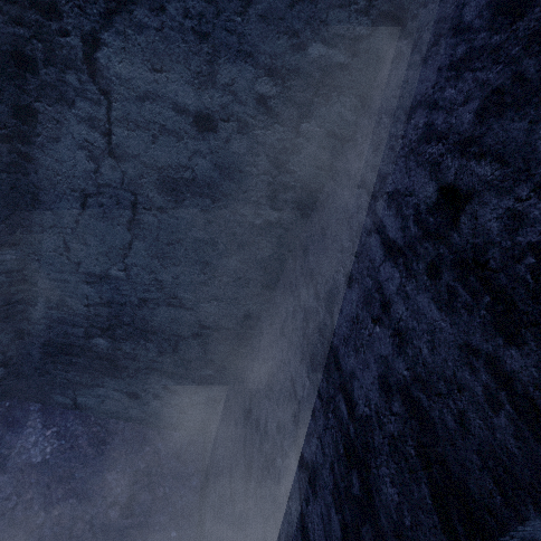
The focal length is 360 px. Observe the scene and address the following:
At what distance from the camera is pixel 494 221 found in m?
1.36

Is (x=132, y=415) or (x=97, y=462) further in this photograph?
(x=132, y=415)

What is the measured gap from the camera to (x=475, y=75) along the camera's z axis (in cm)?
168

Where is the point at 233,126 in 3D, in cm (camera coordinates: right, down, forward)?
(-30, -111, 276)

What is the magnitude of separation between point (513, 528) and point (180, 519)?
401 cm

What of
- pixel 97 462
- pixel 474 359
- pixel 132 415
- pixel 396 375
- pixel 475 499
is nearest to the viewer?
pixel 475 499

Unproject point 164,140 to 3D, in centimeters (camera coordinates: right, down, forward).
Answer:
(-84, -103, 277)

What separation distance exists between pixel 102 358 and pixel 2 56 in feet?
9.79

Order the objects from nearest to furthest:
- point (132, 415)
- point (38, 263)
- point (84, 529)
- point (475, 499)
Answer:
1. point (475, 499)
2. point (38, 263)
3. point (84, 529)
4. point (132, 415)

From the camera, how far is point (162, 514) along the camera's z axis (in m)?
3.92

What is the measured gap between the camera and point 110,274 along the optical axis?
3373 mm

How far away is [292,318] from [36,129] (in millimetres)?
2494

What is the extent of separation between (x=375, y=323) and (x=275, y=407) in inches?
51.4

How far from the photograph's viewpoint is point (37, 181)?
2824mm

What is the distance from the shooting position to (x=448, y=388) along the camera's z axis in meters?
1.34

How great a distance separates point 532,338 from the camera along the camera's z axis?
112 centimetres

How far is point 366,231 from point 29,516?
4242 millimetres

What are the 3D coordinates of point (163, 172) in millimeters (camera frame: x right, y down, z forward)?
(-893, -808, 2898)

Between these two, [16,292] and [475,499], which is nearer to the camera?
[475,499]

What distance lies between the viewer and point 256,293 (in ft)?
11.9

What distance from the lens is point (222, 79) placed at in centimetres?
258

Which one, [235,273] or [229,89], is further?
[235,273]

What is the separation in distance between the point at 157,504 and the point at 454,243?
14.0ft
